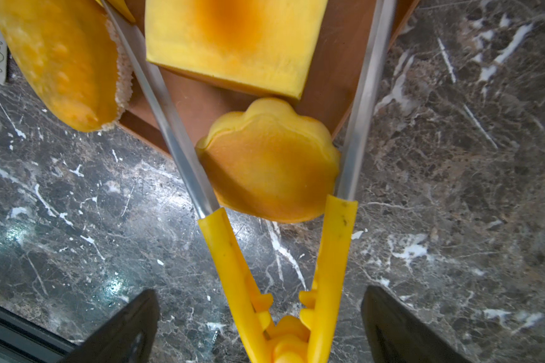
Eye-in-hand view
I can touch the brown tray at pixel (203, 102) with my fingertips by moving 47 millimetres to the left, 63 millimetres up and 108 millimetres forward.
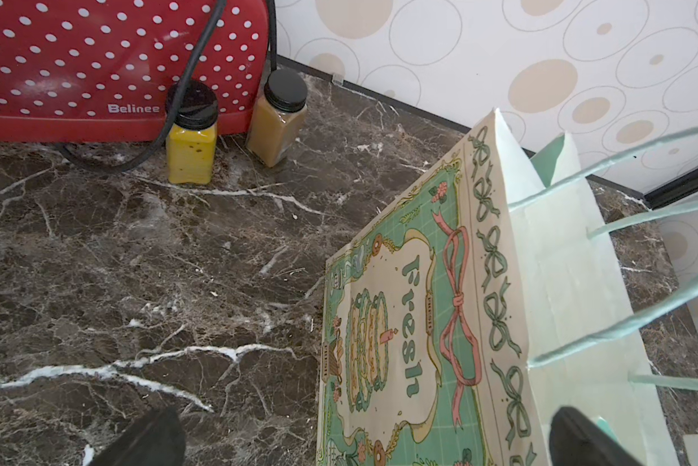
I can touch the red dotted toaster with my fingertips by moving 215 millimetres to the left, 86 millimetres up and 238 millimetres forward.
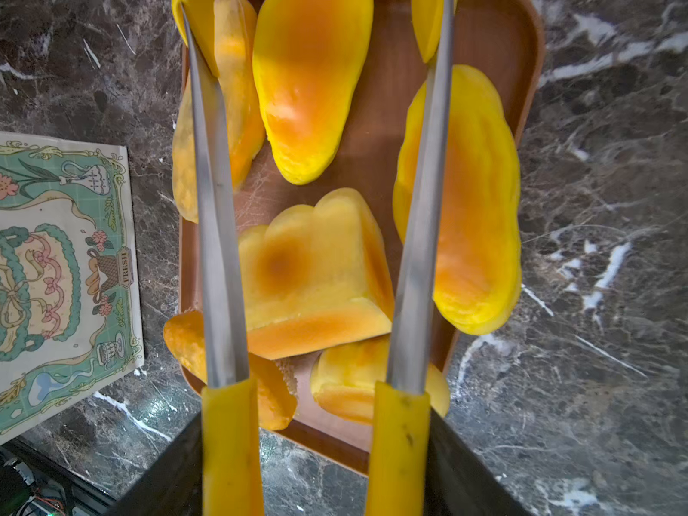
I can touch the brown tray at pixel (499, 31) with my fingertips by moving 96 millimetres to the right, 119 millimetres up and 125 millimetres forward.
